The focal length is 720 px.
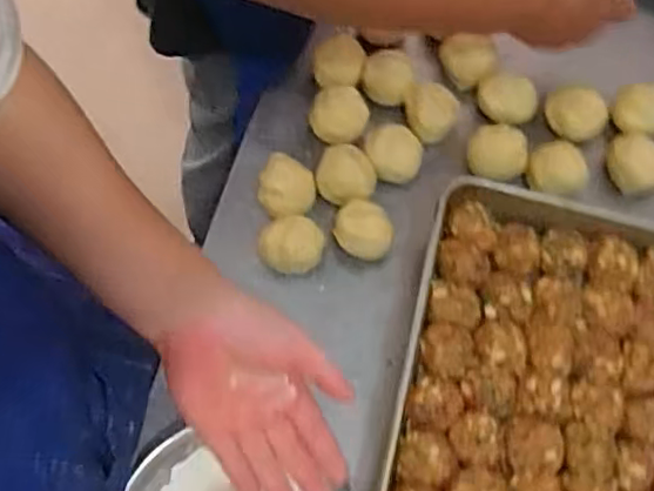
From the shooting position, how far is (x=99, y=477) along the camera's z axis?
454mm

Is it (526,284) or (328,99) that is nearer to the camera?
(526,284)

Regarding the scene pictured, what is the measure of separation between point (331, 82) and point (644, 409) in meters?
0.416

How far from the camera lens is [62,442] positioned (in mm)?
395

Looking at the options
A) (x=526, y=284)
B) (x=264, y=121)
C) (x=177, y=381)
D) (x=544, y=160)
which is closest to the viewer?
(x=177, y=381)

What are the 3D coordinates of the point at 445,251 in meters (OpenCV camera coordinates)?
(0.103, 0.006, 0.617)

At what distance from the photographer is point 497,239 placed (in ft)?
2.051

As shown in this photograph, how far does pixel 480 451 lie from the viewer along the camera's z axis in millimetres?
552

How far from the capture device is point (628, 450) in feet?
1.864

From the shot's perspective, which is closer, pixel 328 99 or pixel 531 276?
pixel 531 276

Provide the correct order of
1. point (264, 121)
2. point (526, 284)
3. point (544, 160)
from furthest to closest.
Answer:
1. point (264, 121)
2. point (544, 160)
3. point (526, 284)

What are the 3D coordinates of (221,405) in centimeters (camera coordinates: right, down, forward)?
(-6.8, 10.3, 46.1)

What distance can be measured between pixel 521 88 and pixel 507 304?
23.5 cm

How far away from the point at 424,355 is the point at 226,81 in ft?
1.302

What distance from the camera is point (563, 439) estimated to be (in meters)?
0.567

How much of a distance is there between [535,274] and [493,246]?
0.044 metres

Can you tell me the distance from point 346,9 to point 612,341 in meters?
0.351

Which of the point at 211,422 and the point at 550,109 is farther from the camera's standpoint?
the point at 550,109

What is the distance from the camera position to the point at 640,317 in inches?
23.95

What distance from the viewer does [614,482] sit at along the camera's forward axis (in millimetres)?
561

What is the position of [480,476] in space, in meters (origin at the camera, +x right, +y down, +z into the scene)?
(0.118, 0.177, 0.548)

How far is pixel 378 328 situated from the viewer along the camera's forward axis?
64.6 cm

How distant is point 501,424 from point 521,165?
256 mm
